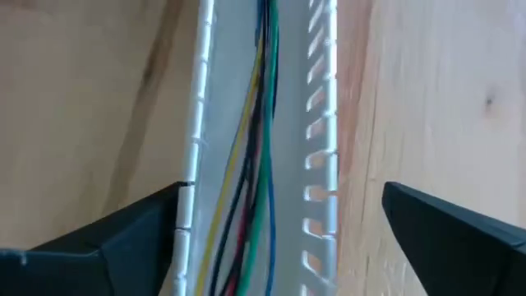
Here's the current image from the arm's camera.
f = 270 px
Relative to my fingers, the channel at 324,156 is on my right.
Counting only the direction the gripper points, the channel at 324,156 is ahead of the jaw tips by 3.3 centimetres.
